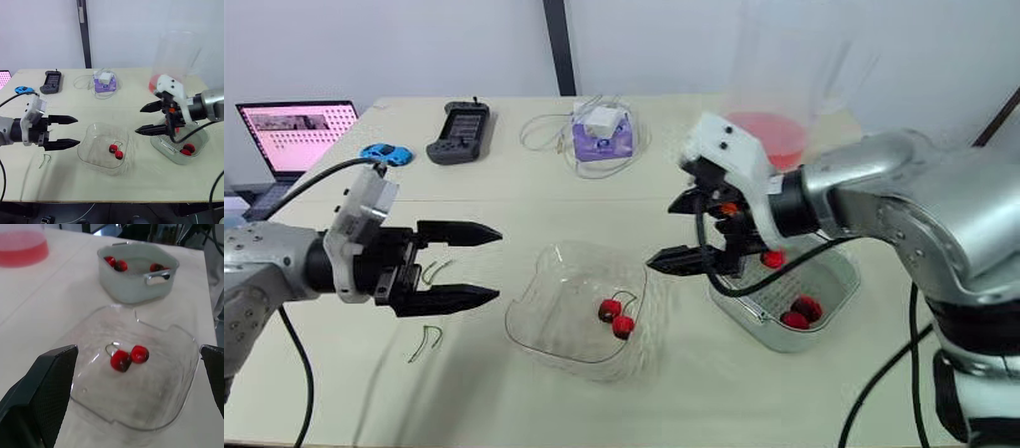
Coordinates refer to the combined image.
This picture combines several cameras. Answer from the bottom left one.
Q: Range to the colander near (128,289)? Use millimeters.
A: about 355 mm
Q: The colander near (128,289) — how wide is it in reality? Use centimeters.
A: about 16.6 cm
